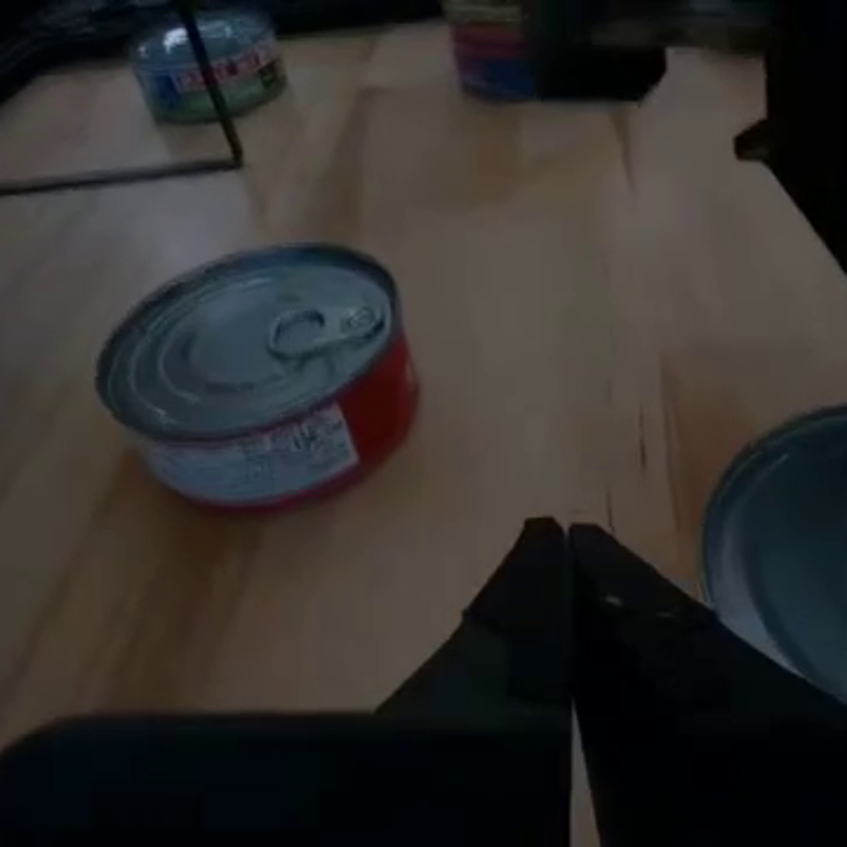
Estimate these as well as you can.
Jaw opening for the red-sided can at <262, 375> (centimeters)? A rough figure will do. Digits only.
8
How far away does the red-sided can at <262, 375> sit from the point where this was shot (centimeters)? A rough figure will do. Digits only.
20
